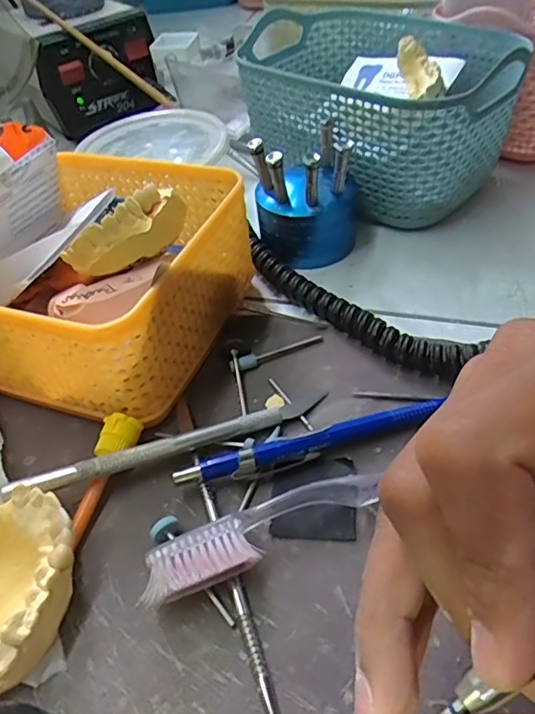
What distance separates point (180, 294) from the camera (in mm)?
242

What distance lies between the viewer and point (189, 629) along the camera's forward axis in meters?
0.191

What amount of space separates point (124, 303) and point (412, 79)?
24.8 cm

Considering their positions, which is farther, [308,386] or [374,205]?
[374,205]

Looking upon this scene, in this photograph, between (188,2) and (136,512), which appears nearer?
(136,512)

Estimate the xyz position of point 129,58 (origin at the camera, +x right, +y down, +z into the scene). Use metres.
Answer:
(-0.117, -0.253, 0.473)

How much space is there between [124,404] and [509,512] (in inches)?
6.92

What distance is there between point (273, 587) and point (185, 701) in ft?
0.147

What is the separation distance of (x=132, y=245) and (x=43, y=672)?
0.173 meters

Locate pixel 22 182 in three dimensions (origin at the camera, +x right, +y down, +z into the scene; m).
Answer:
(-0.128, -0.091, 0.291)

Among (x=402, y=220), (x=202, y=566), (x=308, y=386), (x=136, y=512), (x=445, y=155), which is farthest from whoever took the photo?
(x=402, y=220)

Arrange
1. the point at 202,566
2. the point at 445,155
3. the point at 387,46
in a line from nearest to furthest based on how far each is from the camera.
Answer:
the point at 202,566
the point at 445,155
the point at 387,46

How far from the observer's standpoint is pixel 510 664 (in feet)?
0.330

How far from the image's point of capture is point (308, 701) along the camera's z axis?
0.173m

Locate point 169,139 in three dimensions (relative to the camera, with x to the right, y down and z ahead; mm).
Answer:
(-68, -150, 383)

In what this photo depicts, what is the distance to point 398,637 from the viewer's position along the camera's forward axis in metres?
0.126

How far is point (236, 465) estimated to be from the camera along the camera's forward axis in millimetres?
223

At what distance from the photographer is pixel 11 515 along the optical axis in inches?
8.04

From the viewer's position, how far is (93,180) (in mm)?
329

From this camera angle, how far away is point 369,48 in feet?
1.319

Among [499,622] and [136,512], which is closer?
[499,622]

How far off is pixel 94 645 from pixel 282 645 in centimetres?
6.4

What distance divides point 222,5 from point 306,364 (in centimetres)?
74.2
